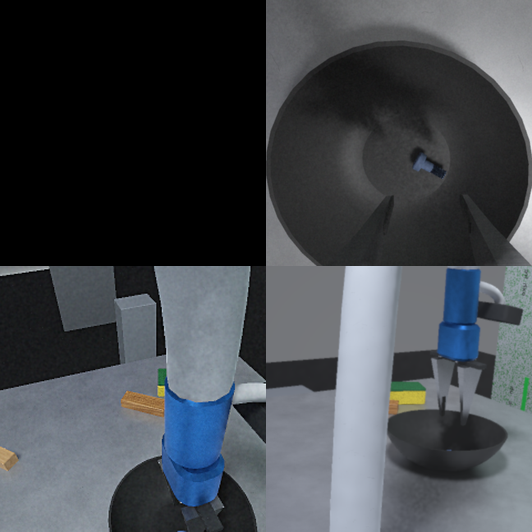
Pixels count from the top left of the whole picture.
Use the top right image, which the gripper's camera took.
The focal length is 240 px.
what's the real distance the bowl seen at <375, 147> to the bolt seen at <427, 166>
4.8 centimeters
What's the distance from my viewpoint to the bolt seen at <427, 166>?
19.4 centimeters
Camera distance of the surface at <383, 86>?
18.4 centimeters
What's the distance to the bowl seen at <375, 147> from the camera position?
20.8 centimeters
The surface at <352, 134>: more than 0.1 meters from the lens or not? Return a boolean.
True
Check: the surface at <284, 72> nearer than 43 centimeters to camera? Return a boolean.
True
